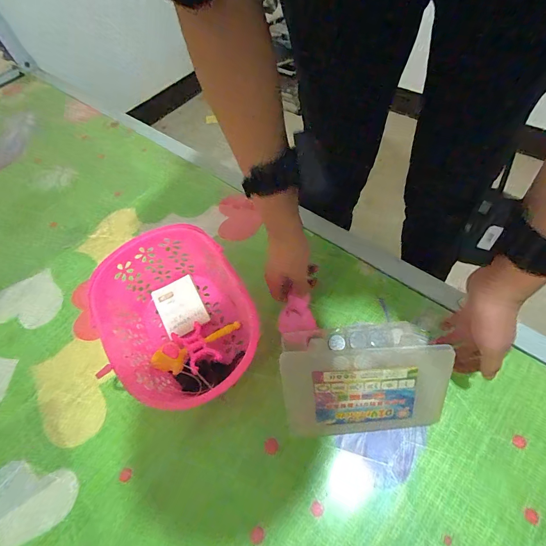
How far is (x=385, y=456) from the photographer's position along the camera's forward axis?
420 millimetres

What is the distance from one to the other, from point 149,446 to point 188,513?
101mm

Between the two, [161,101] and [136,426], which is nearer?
[136,426]

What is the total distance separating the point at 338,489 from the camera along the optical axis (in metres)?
0.404

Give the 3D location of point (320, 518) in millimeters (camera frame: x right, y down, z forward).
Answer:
(58, 299, 388)

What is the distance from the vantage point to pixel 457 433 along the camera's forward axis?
429 millimetres

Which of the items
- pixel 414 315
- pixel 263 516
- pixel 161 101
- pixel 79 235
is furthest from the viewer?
pixel 161 101

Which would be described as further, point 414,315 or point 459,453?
point 414,315

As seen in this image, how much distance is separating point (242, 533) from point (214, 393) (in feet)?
0.569

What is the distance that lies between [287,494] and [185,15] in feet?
1.809

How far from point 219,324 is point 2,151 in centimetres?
88.4

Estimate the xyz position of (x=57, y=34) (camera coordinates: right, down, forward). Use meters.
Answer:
(-0.783, -0.866, 1.157)

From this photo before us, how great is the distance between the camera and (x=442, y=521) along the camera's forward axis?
38.0cm

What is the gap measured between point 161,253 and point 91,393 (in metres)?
0.241

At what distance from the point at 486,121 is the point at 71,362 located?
29.19 inches

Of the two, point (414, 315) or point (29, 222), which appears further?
point (29, 222)

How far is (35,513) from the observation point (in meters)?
0.406

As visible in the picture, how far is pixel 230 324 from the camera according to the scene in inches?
20.51

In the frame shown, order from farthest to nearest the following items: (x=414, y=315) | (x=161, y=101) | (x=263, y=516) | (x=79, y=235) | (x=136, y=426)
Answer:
(x=161, y=101) → (x=79, y=235) → (x=414, y=315) → (x=136, y=426) → (x=263, y=516)

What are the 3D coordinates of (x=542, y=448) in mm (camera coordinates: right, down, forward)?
(346, 224, 408)

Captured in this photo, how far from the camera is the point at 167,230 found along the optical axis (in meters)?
0.478

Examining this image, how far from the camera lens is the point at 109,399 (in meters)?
0.484

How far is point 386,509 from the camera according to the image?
0.389 meters
